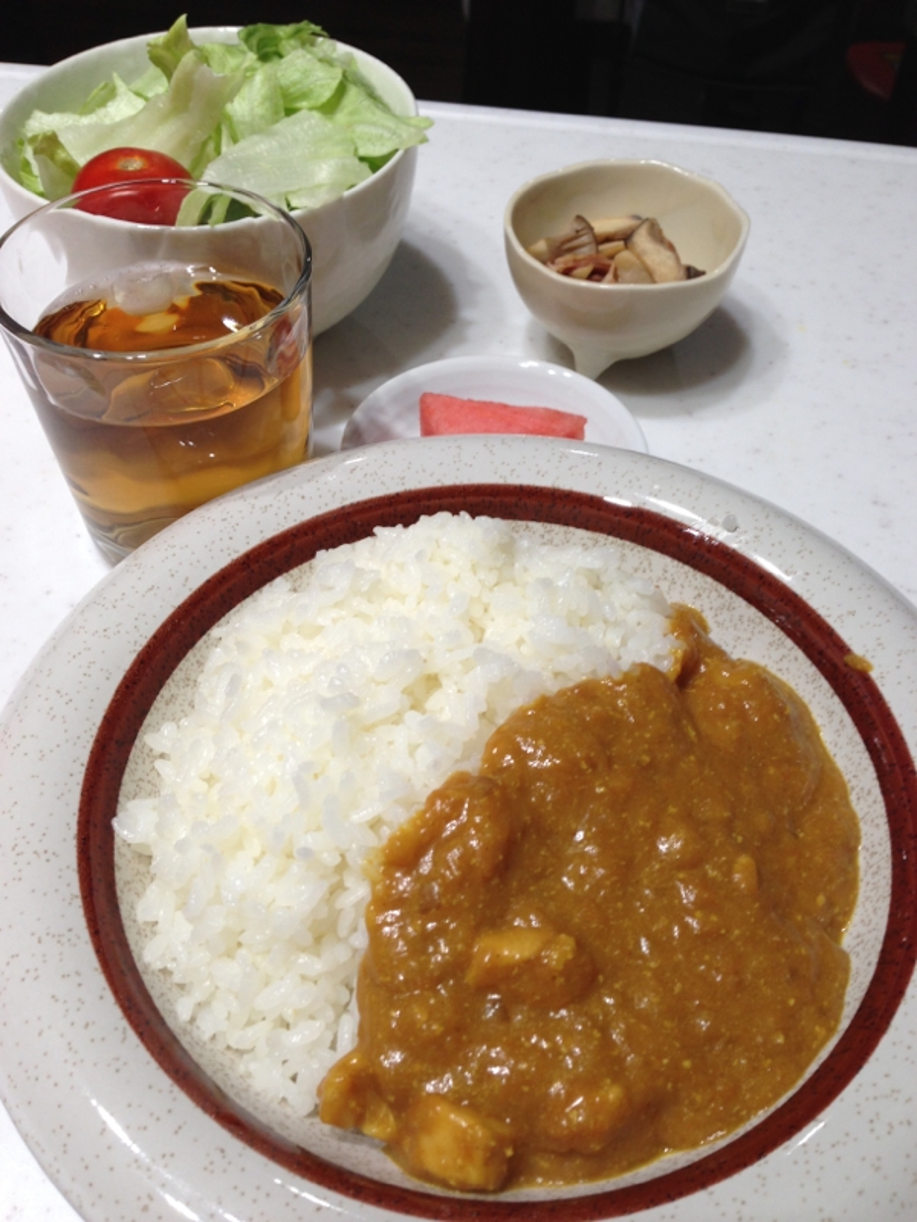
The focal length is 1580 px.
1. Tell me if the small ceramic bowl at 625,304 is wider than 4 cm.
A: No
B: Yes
B
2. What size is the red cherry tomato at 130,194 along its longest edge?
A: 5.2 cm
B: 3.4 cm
B
